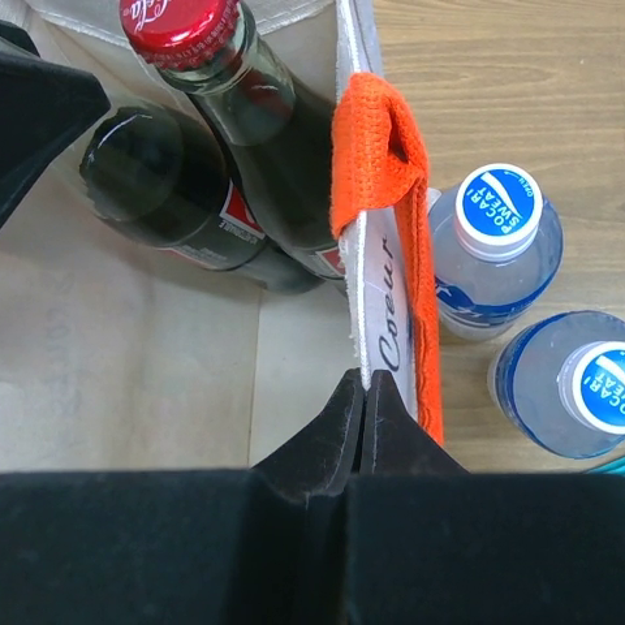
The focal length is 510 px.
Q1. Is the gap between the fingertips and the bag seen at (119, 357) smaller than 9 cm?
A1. no

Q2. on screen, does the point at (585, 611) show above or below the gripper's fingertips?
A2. below

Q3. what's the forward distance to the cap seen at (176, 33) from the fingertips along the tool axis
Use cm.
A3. 4.0

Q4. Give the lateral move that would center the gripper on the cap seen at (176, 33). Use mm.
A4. left 41

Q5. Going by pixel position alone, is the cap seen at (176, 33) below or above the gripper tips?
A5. above

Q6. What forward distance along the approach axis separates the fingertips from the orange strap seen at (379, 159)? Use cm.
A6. 3.5

